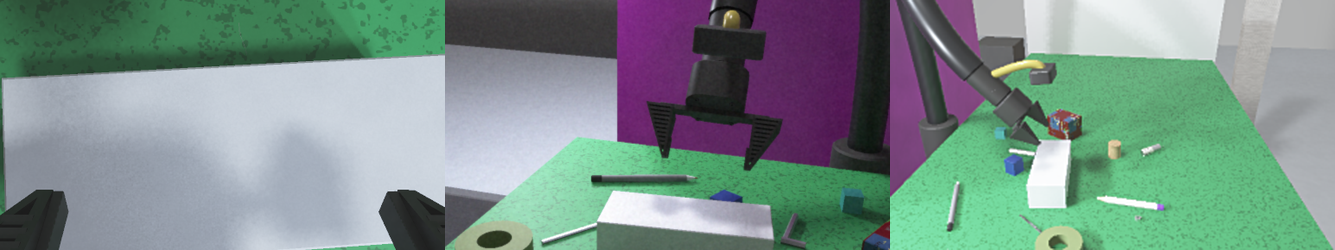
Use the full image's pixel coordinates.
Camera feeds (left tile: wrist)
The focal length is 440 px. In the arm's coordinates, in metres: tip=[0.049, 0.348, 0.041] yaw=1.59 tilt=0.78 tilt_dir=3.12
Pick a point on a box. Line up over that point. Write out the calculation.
Box: pixel (236, 154)
Going straight down, the gripper lands at: (204, 194)
Error right in the picture ≈ 0.011 m
Error up in the picture ≈ 0.013 m
Picture right, in the arm's axes = (cos(yaw), sin(yaw)) = (cos(1.59), sin(1.59)) = (-0.019, 1.000)
Picture up, in the arm's axes = (-sin(yaw), cos(yaw)) = (-1.000, -0.019)
Move = error right × picture right + error up × picture up = 0.011 × (-0.019, 1.000) + 0.013 × (-1.000, -0.019) = (-0.013, 0.011) m
Target = tip + move = (0.049, 0.348) + (-0.013, 0.011) = (0.036, 0.359) m
Length of the move = √((-0.013)² + 0.011²) = 0.017 m
Already lined up (within 0.02 m)? 0.017 < 0.02, so yes
